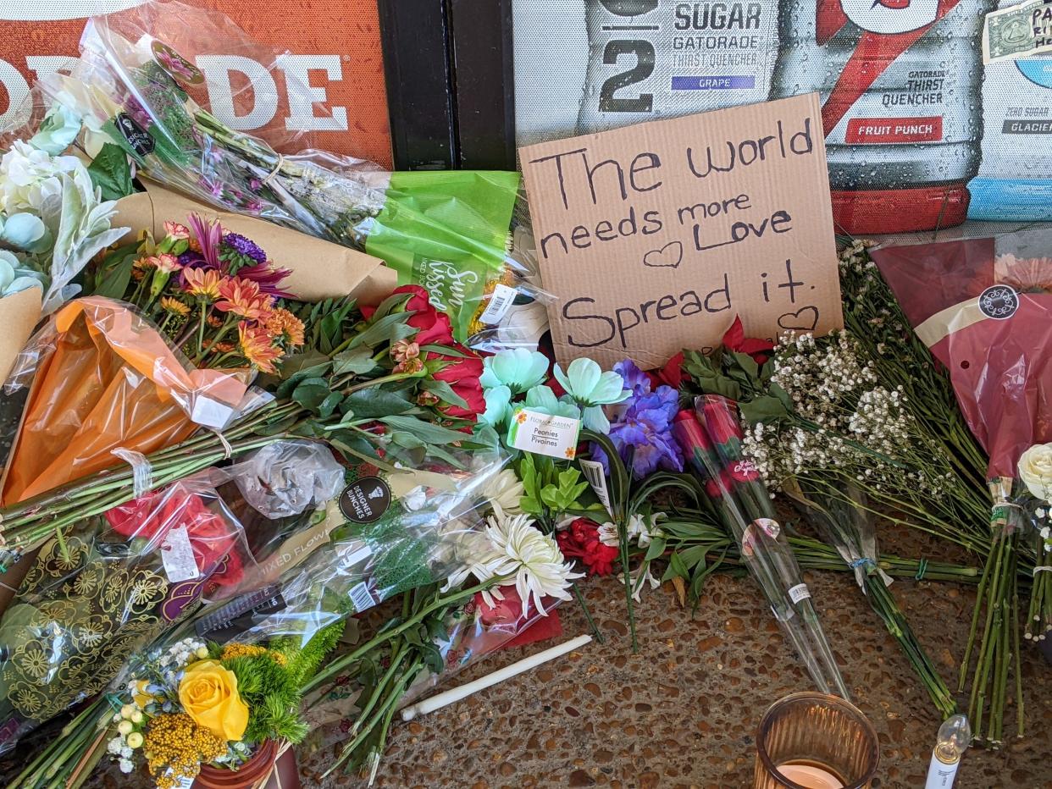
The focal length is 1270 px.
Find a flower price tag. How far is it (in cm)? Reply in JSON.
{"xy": [544, 433], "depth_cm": 159.6}
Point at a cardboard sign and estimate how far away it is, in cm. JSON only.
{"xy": [686, 233], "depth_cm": 176.7}
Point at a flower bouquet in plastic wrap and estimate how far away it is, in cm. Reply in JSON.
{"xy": [756, 529], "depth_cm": 156.1}
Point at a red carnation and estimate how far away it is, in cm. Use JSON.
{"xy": [587, 547], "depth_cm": 158.7}
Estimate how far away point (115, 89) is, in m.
1.569
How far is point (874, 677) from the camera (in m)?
1.465
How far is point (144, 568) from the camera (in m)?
1.358
